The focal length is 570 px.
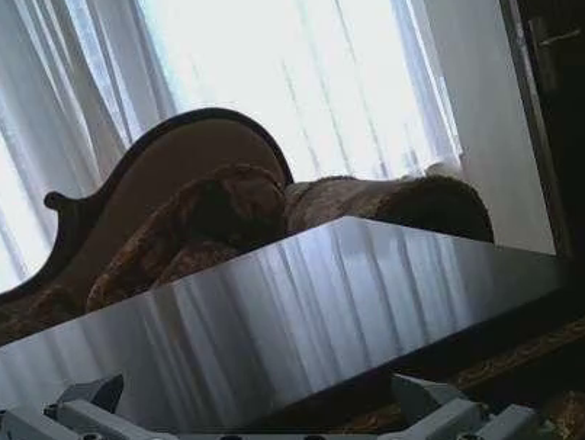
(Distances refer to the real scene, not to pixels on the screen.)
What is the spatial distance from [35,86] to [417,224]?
70.92 inches

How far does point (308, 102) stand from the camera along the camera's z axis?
269.3cm

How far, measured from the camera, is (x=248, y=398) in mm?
376

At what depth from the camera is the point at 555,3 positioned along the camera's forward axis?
186.5cm

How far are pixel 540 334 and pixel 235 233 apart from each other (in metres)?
1.328

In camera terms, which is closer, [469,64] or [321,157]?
[469,64]

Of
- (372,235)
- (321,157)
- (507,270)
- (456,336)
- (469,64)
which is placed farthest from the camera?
(321,157)

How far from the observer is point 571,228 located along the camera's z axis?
2002 mm

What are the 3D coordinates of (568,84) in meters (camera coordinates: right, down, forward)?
(0.865, -0.423, 1.911)

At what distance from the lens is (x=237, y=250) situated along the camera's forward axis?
164.4cm

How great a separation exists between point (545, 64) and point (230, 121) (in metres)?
1.015

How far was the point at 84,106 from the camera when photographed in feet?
7.796

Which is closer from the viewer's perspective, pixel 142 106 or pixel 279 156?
pixel 279 156

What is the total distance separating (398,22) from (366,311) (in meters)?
2.611

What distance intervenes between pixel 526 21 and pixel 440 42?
0.481 meters

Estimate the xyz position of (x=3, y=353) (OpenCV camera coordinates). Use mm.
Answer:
(-347, 160, 640)

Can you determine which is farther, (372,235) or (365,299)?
(372,235)

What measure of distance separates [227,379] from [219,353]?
54mm

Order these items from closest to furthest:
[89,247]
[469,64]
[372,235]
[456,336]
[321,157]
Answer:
[456,336] < [372,235] < [89,247] < [469,64] < [321,157]

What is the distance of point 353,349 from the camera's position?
1.330ft

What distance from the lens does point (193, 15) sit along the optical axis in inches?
99.27

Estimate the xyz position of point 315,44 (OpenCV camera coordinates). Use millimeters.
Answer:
(101, -807, 2688)

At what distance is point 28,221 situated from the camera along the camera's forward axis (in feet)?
7.625
